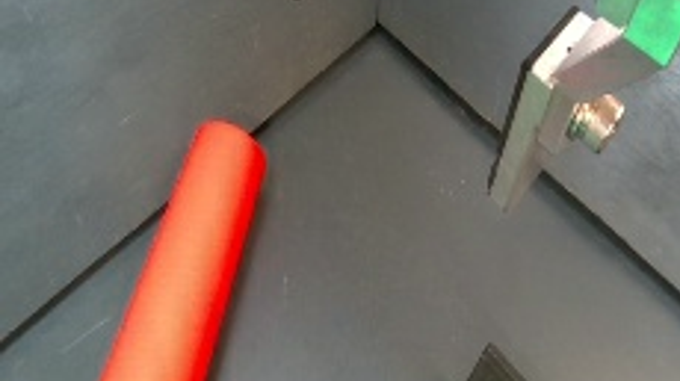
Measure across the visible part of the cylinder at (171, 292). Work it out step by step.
Actual size ≈ 4.8 cm
Endpoints: (139, 280), (225, 312)
Apparent size = √((225 − 139)² + (312 − 280)²) = 92 px
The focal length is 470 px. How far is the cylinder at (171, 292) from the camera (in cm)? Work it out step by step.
Distance = focal length × actual size / apparent size = 470 × 4.8 / 92 = 24.5 cm
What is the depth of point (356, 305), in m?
0.297
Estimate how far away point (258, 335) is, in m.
0.287
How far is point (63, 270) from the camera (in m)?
0.290
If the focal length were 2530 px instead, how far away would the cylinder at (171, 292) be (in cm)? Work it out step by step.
Distance = focal length × actual size / apparent size = 2530 × 4.8 / 92 = 132.0 cm
